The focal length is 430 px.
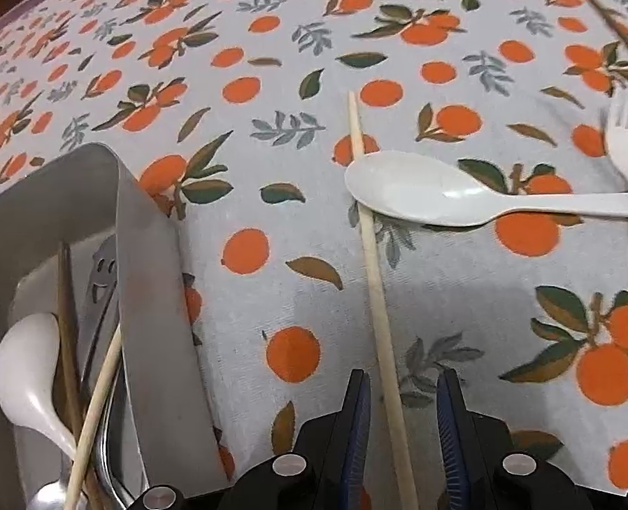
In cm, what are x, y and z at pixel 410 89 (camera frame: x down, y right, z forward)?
(-8.6, 4.7, 20.6)

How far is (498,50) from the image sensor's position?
21.2cm

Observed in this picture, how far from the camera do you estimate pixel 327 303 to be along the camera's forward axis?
163mm

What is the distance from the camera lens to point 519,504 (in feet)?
0.21

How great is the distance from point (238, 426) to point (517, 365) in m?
0.10

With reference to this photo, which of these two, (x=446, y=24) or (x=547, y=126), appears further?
(x=446, y=24)

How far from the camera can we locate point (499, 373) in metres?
0.14

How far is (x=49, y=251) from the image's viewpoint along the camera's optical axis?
19.7cm

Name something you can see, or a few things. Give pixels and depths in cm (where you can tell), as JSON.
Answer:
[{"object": "tablecloth", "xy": [476, 10], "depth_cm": 23.3}, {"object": "pale chopstick", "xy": [380, 304], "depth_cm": 15.9}, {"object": "white ladle-type spoon", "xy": [25, 367]}, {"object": "metal tray", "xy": [154, 290], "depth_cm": 14.4}]

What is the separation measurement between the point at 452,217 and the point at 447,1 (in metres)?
0.18

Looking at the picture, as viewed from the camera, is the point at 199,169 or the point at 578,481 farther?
the point at 199,169

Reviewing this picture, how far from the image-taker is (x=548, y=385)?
132mm

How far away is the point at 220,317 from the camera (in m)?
0.17

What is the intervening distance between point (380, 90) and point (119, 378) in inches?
7.21

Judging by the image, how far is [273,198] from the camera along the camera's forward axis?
190 millimetres

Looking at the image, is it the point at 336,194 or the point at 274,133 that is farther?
the point at 274,133

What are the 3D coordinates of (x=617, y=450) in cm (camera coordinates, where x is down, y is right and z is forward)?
(7.1, 10.6, 11.5)

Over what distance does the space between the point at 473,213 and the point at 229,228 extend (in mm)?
104
